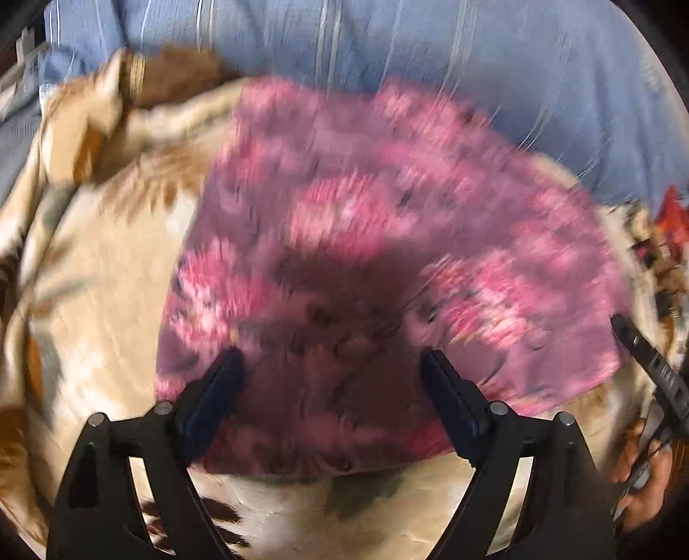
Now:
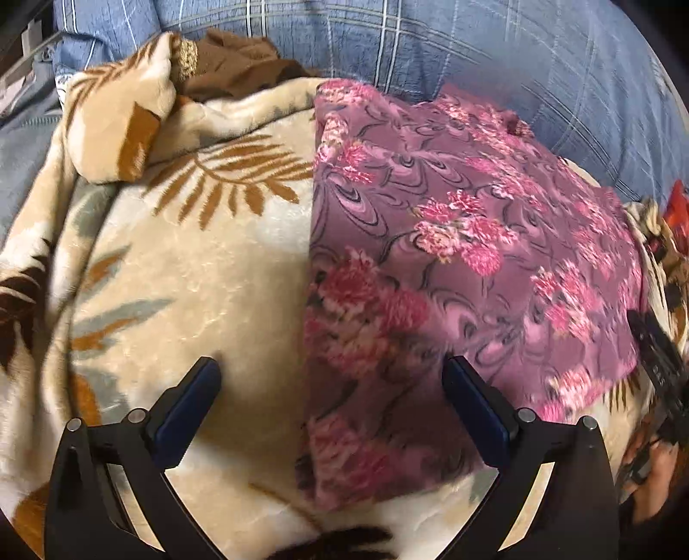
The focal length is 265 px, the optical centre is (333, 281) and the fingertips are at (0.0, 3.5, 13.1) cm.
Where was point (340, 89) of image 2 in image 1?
[258, 92]
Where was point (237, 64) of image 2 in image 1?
[176, 75]
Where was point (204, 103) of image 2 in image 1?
[150, 109]
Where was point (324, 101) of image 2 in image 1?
[241, 103]
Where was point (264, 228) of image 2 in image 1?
[170, 220]
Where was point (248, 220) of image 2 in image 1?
[160, 213]
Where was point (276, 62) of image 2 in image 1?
[213, 69]
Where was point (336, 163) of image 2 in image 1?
[230, 160]
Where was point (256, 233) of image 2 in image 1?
[163, 224]
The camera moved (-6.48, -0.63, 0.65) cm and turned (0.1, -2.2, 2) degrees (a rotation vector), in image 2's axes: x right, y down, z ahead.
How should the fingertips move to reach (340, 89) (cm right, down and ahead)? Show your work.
Same point in image 1: (258, 92)
Lens distortion: too large to triangulate
Depth by eye: about 17.2 cm
Right of the camera: about 0.6 cm
Down from the camera: about -15.4 cm
From the fingertips = (right, down, depth) - fingertips = (0.6, -15.4, 17.2) - (0.0, 3.5, 13.1) = (0.6, -18.9, 4.1) cm
Would the fingertips close on that exact spot? no
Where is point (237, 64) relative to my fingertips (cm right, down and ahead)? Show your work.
Same point in image 1: (176, 75)
Lens distortion: too large to triangulate
Depth by eye: about 16.5 cm
Right of the camera: about -8.6 cm
Down from the camera: about -19.5 cm
From the fingertips = (right, down, depth) - fingertips = (-8.6, -19.5, 16.5) - (0.0, 3.5, 13.1) = (-8.6, -23.0, 3.4) cm
Would the fingertips close on that exact spot? no
